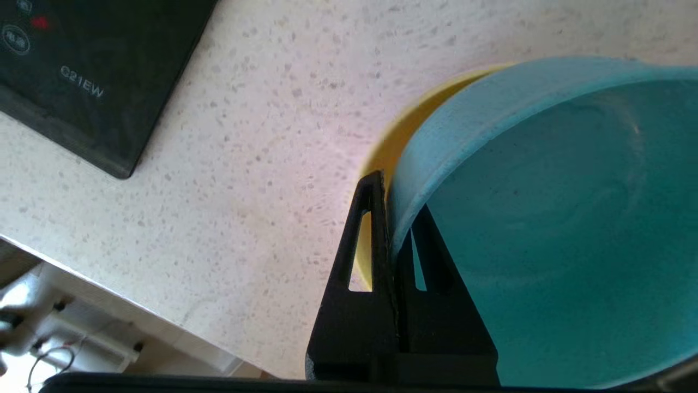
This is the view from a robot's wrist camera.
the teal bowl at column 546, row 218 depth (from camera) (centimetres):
15.5
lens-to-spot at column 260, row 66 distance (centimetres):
18.5
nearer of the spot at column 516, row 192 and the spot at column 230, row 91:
spot at column 516, row 192
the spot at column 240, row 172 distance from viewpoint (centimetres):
21.4
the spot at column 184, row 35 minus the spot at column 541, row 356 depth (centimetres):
2.8
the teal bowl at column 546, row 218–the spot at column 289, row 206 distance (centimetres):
14.3
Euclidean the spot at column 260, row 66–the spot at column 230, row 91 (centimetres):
2.3
